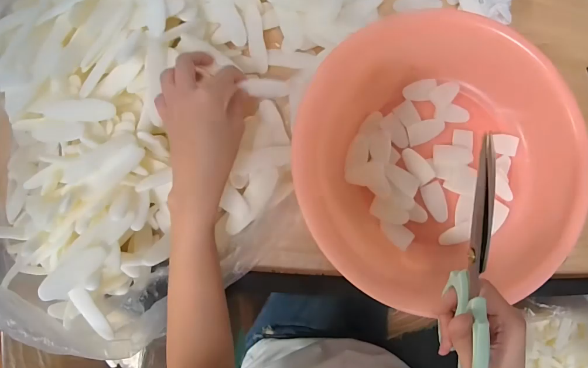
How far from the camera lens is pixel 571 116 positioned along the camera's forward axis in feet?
0.96

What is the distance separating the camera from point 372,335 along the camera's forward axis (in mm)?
442

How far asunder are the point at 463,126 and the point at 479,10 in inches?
6.39

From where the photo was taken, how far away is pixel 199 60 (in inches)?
13.35

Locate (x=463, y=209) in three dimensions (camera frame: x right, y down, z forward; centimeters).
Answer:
(19.4, 2.8, 38.3)

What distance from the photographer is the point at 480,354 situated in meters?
0.20

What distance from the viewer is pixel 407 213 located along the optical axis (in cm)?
38.1

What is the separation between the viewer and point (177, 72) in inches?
12.28

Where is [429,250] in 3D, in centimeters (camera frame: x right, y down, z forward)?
(15.4, 7.5, 38.8)

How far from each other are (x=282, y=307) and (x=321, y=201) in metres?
0.24

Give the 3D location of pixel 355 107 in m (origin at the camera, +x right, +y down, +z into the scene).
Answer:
(0.065, -0.084, 0.385)

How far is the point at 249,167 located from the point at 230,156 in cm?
7.6

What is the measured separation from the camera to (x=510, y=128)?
1.219 ft

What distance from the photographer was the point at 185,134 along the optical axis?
301 mm

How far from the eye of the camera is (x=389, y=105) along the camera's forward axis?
406 mm

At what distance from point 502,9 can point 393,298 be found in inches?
15.24

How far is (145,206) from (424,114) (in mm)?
331

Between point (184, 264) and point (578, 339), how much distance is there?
893 mm
